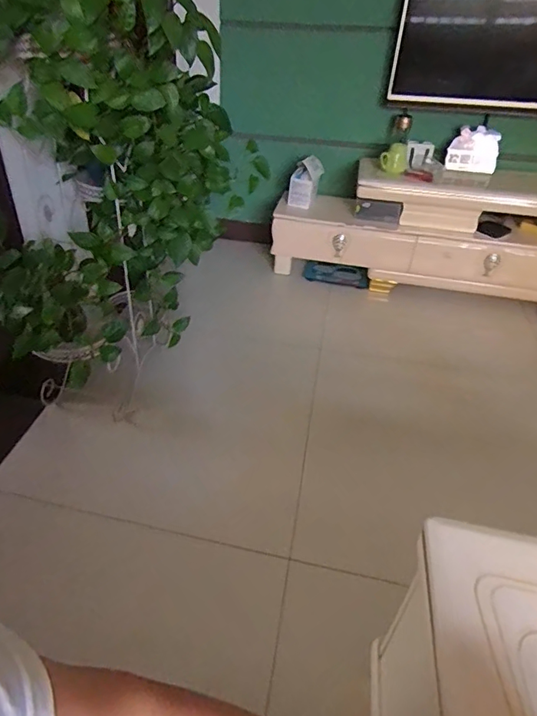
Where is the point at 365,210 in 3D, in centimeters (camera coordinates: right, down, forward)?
(38.3, -58.9, 183.6)

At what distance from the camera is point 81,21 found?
0.757 m

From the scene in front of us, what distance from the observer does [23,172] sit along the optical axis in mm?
1051

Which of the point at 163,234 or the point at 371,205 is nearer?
the point at 163,234

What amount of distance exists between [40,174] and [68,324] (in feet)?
1.285

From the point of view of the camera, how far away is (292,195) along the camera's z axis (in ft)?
6.314

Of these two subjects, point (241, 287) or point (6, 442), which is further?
point (241, 287)

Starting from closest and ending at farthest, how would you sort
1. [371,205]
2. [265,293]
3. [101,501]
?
[101,501], [371,205], [265,293]

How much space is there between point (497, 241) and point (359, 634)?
4.936ft

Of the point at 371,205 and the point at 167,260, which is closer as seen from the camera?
the point at 167,260

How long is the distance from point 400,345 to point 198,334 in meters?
0.908

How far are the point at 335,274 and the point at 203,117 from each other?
98.8 centimetres

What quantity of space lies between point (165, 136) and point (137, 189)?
139 millimetres

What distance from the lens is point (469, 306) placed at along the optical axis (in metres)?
1.950

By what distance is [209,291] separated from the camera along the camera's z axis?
2137 mm

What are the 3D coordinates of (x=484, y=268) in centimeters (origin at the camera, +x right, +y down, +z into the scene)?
(85.4, -36.2, 187.8)

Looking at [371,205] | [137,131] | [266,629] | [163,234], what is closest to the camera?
[137,131]

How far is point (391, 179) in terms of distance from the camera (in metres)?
1.803

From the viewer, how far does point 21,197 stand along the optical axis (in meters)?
1.127

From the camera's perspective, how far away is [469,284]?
1919mm

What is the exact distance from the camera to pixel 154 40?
884 millimetres

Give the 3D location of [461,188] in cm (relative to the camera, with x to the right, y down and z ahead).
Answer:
(76.4, -67.9, 185.0)

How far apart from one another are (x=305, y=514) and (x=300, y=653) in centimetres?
52.4
